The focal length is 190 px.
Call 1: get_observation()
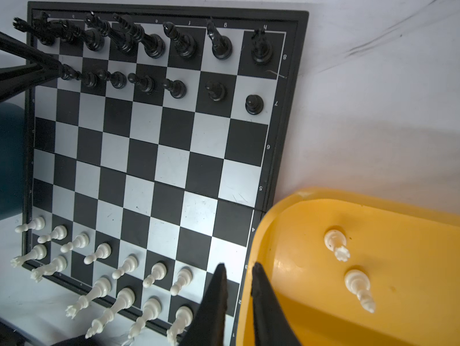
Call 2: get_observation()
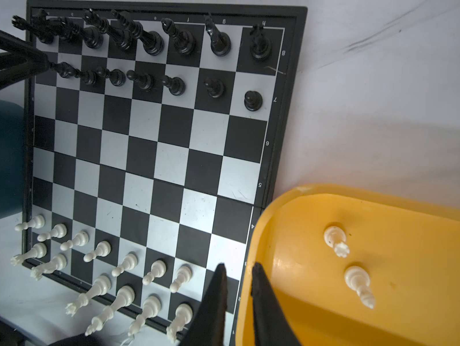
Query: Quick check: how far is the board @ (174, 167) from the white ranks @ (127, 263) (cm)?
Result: 11.3 centimeters.
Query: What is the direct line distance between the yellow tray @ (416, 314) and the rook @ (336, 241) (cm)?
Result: 9.5 centimeters.
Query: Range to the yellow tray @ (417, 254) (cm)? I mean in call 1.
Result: 16.0 centimeters.
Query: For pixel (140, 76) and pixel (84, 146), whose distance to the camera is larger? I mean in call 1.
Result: Pixel (84, 146).
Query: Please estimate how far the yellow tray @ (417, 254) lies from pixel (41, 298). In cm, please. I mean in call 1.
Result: 48.6 centimeters.
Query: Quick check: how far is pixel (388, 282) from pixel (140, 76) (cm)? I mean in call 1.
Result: 28.7 centimeters.
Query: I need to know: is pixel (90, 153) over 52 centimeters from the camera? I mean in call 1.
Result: Nope.
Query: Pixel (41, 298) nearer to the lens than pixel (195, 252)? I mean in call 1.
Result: Nope.
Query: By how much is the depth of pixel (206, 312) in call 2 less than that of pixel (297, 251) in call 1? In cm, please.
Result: 12.2 centimeters.
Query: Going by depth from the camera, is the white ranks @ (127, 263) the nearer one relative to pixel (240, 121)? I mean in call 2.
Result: Nope.
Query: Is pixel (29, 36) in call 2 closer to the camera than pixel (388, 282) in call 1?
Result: Nope.
